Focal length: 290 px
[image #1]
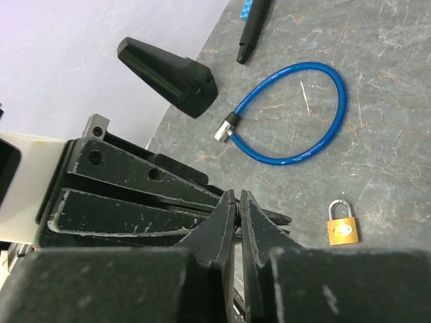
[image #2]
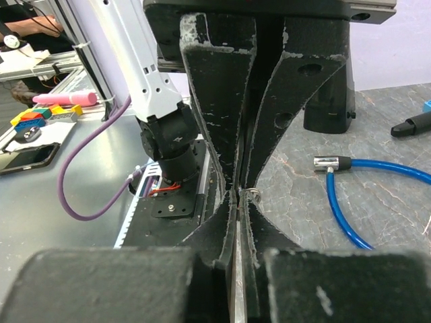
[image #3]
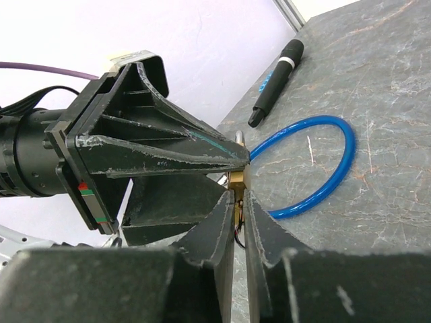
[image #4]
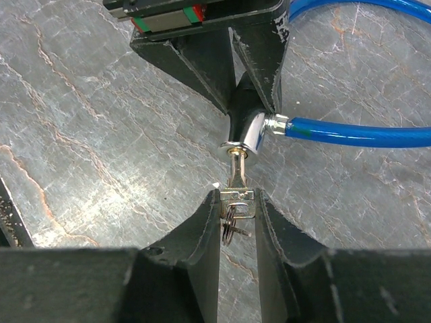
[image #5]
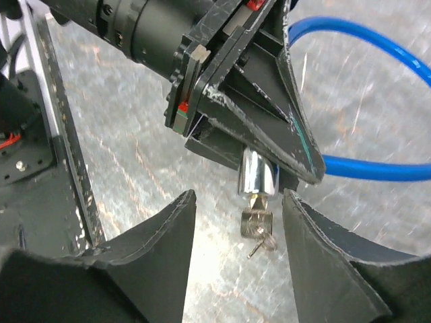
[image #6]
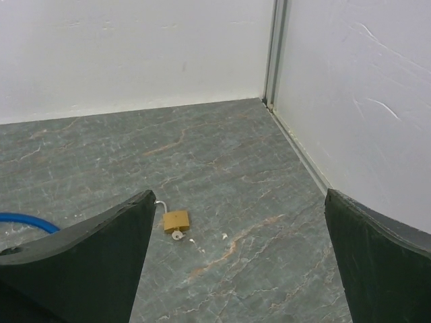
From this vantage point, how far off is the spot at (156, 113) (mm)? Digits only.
675

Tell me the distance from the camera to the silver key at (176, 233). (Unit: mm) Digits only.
422

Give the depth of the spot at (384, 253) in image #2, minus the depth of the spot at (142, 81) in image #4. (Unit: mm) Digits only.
-203

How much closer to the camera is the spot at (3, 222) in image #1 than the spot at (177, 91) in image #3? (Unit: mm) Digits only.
615

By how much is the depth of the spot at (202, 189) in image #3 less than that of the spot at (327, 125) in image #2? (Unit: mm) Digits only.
359

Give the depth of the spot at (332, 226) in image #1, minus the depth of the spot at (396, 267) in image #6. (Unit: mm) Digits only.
281

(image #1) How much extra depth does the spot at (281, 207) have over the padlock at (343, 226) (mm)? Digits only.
86

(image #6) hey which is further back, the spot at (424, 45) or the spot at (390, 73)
spot at (390, 73)

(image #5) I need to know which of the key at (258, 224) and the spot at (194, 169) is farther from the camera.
spot at (194, 169)

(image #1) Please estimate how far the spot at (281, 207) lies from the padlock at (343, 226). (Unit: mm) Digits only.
105

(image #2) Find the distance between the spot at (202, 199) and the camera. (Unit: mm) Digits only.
482

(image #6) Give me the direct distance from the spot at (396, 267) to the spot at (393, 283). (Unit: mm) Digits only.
5

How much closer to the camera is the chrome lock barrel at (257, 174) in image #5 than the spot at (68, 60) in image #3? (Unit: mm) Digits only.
514

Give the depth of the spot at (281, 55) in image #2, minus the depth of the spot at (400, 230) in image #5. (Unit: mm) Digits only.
-189

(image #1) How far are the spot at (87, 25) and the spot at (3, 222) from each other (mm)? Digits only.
624

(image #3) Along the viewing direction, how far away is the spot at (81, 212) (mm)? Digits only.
170

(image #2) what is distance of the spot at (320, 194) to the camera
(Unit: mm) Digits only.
444

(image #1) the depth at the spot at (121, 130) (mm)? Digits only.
806

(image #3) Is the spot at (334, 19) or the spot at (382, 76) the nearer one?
spot at (382, 76)

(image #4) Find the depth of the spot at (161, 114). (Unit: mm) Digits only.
228

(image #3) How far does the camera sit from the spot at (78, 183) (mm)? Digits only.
162

